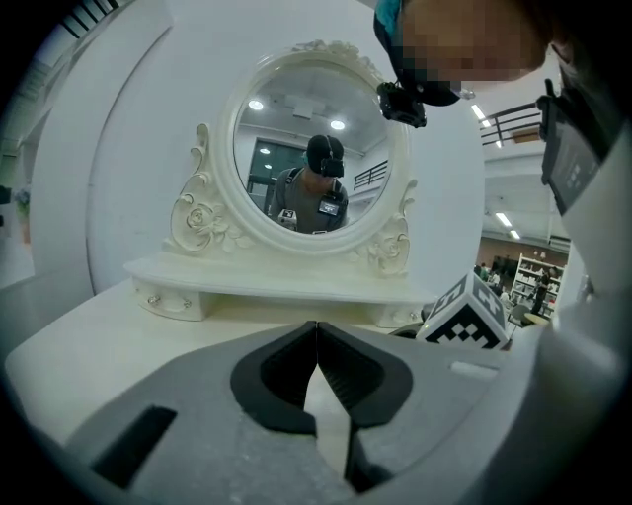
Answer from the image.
closest to lens, pixel x=297, y=342 or pixel x=433, y=130: pixel x=297, y=342
pixel x=360, y=259 camera distance: 405 millimeters
pixel x=264, y=283 depth (from camera): 271 millimeters
pixel x=444, y=283 distance to camera: 567 millimeters
farther from viewpoint pixel x=239, y=179 vs pixel x=223, y=292: pixel x=239, y=179
